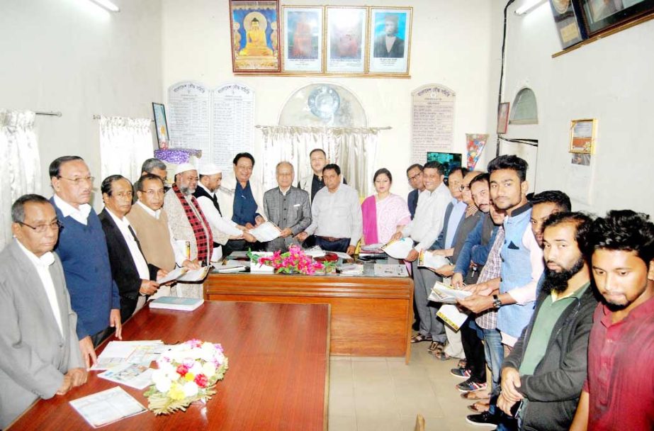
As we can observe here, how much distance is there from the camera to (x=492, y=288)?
9.48 feet

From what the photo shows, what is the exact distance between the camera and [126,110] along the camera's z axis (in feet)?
17.5

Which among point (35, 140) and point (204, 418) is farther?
point (35, 140)

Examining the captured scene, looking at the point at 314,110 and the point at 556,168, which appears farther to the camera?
the point at 314,110

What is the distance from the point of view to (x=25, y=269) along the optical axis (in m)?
2.02

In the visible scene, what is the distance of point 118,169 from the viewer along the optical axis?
16.2 ft

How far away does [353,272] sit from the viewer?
3.88 metres

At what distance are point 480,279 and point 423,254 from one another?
0.69 metres

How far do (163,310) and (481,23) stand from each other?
19.3ft

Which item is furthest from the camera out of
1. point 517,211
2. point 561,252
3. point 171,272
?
point 171,272

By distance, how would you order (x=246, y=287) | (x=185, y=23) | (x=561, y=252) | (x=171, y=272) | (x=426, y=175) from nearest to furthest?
(x=561, y=252) < (x=171, y=272) < (x=246, y=287) < (x=426, y=175) < (x=185, y=23)

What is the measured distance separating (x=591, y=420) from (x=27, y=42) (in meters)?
4.42

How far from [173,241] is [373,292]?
1.83 meters

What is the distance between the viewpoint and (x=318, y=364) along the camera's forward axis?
233 centimetres

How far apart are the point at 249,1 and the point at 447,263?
4.75 meters

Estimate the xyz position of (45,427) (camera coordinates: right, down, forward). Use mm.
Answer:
(-1148, 863, 1773)

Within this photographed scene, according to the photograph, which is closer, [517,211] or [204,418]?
[204,418]

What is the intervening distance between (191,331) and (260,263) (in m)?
1.26

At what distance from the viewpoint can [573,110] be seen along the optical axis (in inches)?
155

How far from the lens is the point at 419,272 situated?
4445mm

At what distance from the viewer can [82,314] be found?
2584mm

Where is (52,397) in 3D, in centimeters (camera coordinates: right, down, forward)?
(-125, 83, 198)

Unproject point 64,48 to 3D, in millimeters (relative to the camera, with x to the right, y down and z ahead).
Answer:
(-2424, -1539, 4008)
